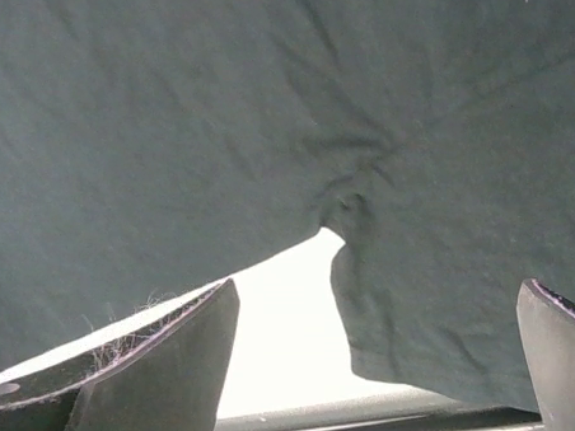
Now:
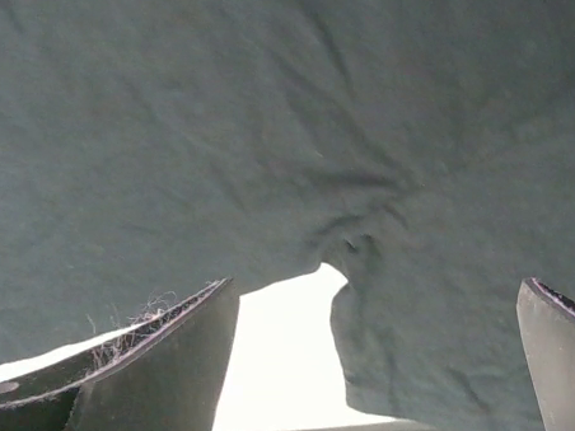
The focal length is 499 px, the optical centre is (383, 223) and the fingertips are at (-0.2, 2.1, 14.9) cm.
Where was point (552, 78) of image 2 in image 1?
[504, 33]
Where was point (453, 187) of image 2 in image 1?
[429, 143]
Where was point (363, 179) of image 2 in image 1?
[352, 142]
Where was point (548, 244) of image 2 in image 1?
[522, 193]
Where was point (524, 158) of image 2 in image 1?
[489, 109]
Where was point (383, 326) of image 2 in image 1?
[379, 286]
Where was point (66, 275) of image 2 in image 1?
[107, 256]
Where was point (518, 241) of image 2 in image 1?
[494, 193]
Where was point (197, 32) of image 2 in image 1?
[212, 25]
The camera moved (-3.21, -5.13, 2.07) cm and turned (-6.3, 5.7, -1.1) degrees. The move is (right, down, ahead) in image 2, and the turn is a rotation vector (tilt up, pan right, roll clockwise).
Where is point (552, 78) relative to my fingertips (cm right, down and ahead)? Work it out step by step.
Match in image 1: (504, 33)
Lens distortion: small
With the camera's turn undone = (504, 33) rotated by (6.3, -5.7, 1.1) degrees = (461, -26)
Disparity in y = -26 - 78 = -104 px
Pixels from centre = -26 - 223 = -249 px
Depth = (focal length * move down - pixels from centre * move ahead) / disparity = (499 * (-5.13) - (-249) * 2.07) / (-104) = (-2559.87 - (-515.43)) / (-104) = -2044.44 / (-104) = 19.7 cm
Right of the camera = (x - centre x) * depth / focal length = (552 - 383) * 19.7 / 499 = 6.7 cm
Down from the camera = (y - centre y) * depth / focal length = (78 - 223) * 19.7 / 499 = -5.7 cm
Offset = (right, down, depth) - fingertips = (6.7, -5.7, 19.7) - (-0.2, 2.1, 14.9) = (6.9, -7.8, 4.8) cm
Would the fingertips close on that exact spot? no
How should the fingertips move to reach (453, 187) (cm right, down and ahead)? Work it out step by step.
Match in image 1: (429, 143)
Lens distortion: small
With the camera's turn undone = (429, 143) rotated by (6.3, -5.7, 1.1) degrees = (382, 86)
Disparity in y = 86 - 187 = -101 px
Pixels from centre = 86 - 223 = -137 px
Depth = (focal length * move down - pixels from centre * move ahead) / disparity = (499 * (-5.13) - (-137) * 2.07) / (-101) = (-2559.87 - (-283.59)) / (-101) = -2276.28 / (-101) = 22.5 cm
Right of the camera = (x - centre x) * depth / focal length = (453 - 383) * 22.5 / 499 = 3.2 cm
Down from the camera = (y - centre y) * depth / focal length = (187 - 223) * 22.5 / 499 = -1.6 cm
Offset = (right, down, depth) - fingertips = (3.2, -1.6, 22.5) - (-0.2, 2.1, 14.9) = (3.4, -3.7, 7.6) cm
Would the fingertips close on that exact spot? no
